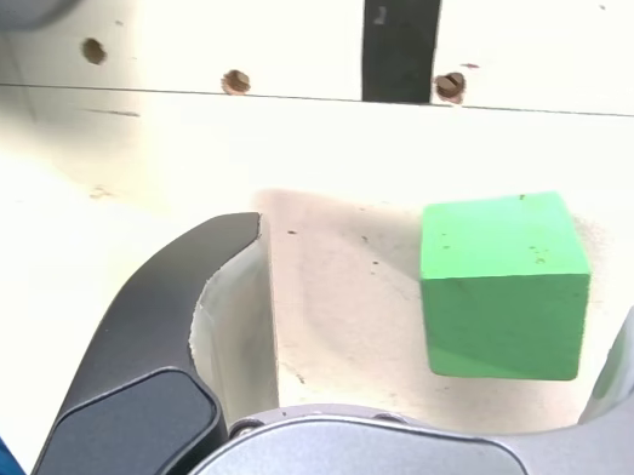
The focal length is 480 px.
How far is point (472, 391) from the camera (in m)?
0.20
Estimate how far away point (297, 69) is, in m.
0.14
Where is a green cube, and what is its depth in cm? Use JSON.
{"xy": [504, 281], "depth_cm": 12.2}
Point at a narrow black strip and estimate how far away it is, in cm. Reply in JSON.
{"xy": [404, 33], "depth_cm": 12.9}
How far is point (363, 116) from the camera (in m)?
0.15
